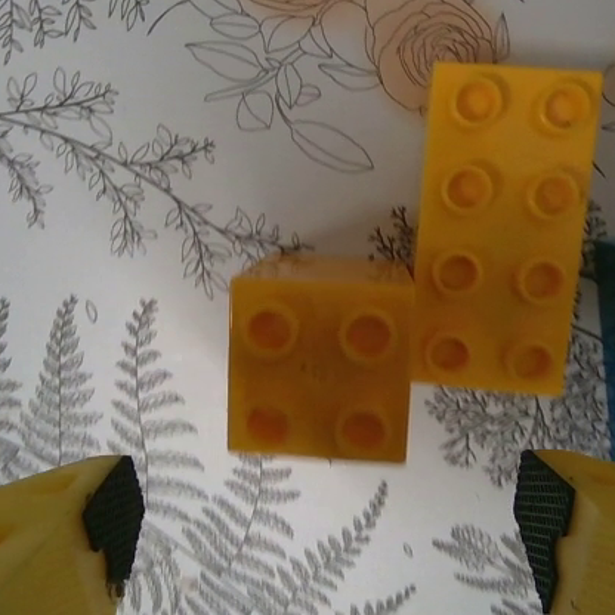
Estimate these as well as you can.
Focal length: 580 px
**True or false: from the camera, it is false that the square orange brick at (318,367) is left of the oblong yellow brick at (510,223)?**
false

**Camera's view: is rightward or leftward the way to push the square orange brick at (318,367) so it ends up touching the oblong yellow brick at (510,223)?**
rightward

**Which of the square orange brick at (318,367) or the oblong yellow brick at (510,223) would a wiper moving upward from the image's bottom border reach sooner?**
the square orange brick

